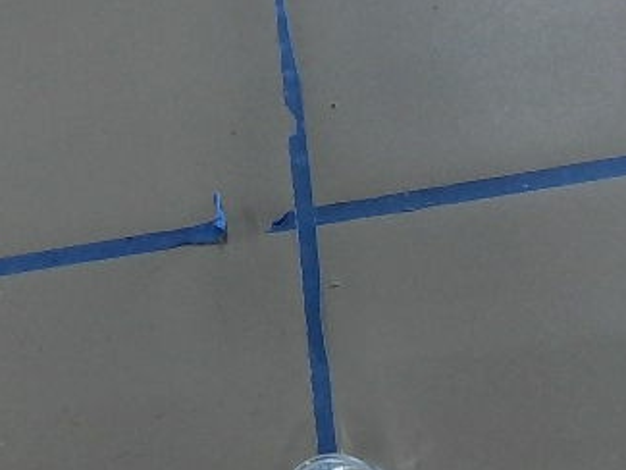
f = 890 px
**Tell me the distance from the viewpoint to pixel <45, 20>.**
20.9 inches

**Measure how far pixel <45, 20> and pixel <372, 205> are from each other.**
8.6 inches

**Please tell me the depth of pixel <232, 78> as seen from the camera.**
19.4 inches

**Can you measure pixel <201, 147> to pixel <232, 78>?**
1.6 inches

